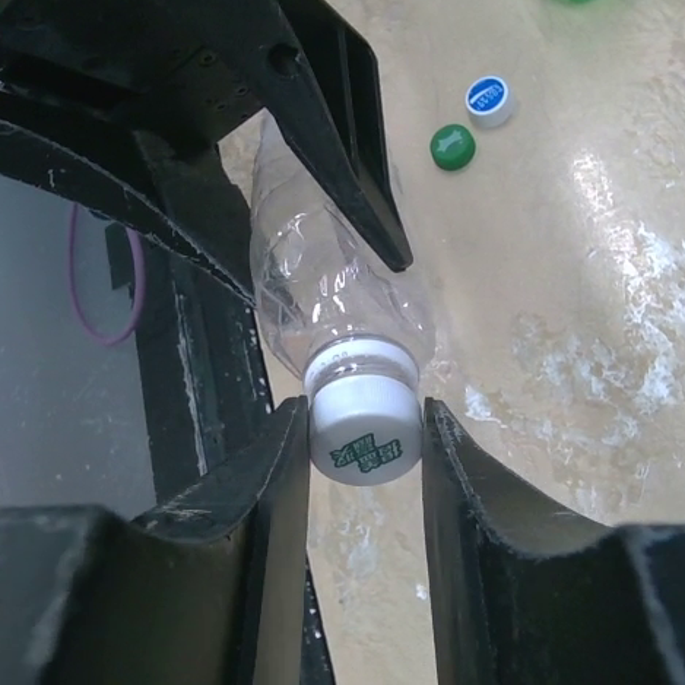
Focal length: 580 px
**Without touching the camera, which way should the white bottle cap at <490, 101> be moved sideways so that it's centred horizontally in the frame?
A. right
B. left**
B

**Is the measured width of the green cap at <452, 143> below 50 millimeters?
A. No
B. Yes**
B

**Is the white bottle cap at <490, 101> too wide for a parallel gripper with a 60 millimeters stroke?
A. Yes
B. No**
B

**Tell me the move, in the camera's own directions (left/right, up/down, forward/back), that brings the green cap at <452, 143> to where the white bottle cap at <490, 101> is.
A. left: 24 millimeters, down: 26 millimeters, back: 6 millimeters
B. left: 24 millimeters, up: 26 millimeters, back: 6 millimeters
C. right: 24 millimeters, down: 26 millimeters, back: 6 millimeters
D. right: 24 millimeters, up: 26 millimeters, back: 6 millimeters**
D

